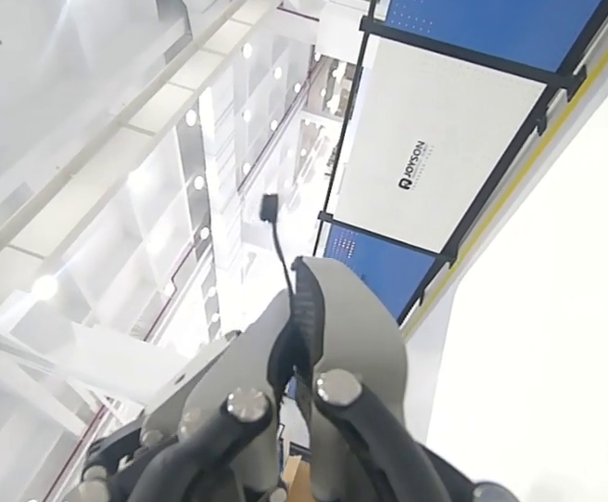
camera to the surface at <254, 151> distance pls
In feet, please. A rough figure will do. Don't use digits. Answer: Thirty-five feet.
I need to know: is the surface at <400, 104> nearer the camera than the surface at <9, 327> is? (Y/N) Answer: Y.
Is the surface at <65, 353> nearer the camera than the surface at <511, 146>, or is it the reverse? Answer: The surface at <511, 146>.
